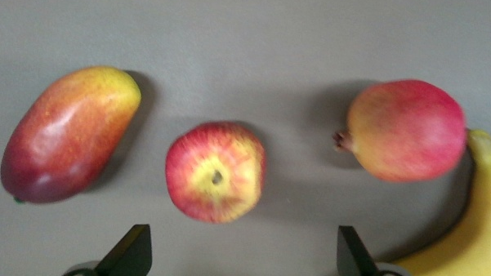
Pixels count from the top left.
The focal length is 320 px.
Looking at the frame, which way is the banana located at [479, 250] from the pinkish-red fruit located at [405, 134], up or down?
Down

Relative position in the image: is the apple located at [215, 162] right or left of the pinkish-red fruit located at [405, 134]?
Left

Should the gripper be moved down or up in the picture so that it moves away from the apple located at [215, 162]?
Down

